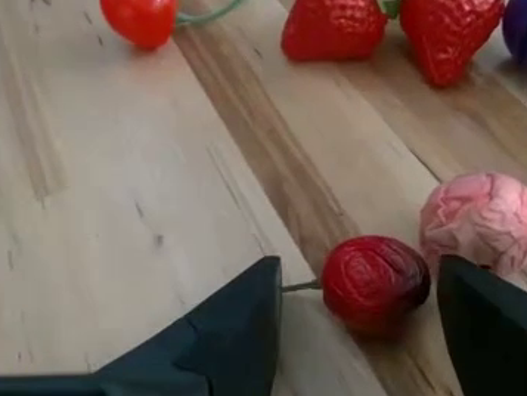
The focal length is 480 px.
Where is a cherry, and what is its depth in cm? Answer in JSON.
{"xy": [142, 5], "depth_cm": 15.8}
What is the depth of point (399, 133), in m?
0.145
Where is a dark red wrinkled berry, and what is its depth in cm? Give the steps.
Pixel: (377, 281)
Endpoints: (338, 315), (408, 245)
Apparent size = √((408 − 338)² + (315 − 245)²) = 99 px
Real size ≈ 2.1 cm
Distance from the camera = focal length × real size / apparent size = 480 × 2.1 / 99 = 10.2 cm
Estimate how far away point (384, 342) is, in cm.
10.7
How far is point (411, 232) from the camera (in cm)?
12.4
